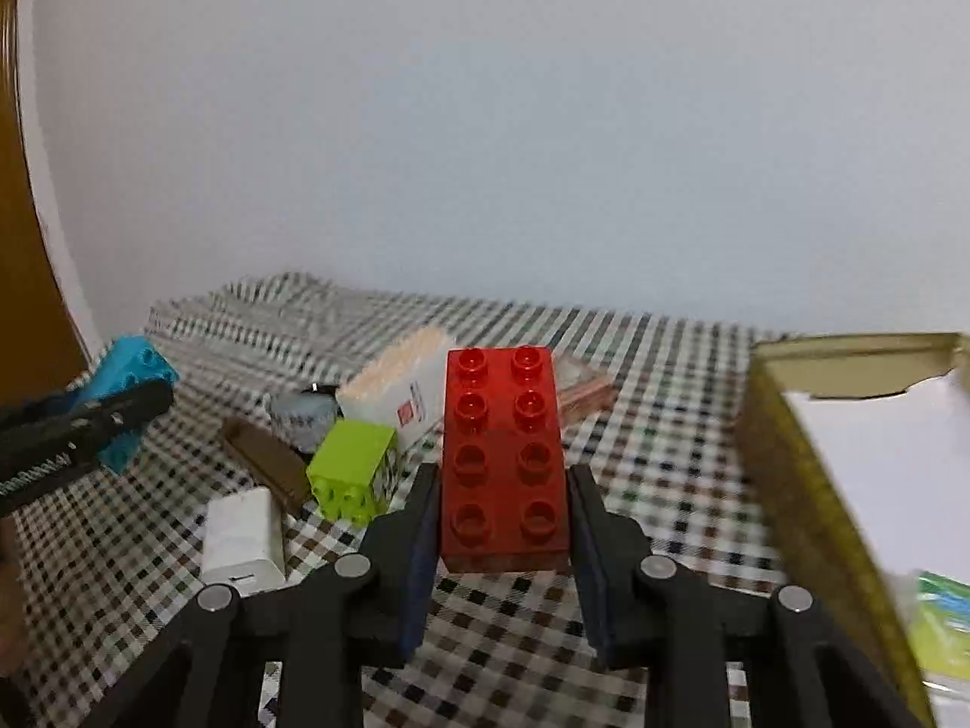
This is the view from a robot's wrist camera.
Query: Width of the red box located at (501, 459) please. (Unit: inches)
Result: 1.2
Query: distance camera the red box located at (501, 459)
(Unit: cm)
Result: 11.3
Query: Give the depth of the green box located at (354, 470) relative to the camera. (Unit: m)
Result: 0.179
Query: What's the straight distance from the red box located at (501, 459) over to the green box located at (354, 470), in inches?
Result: 3.6
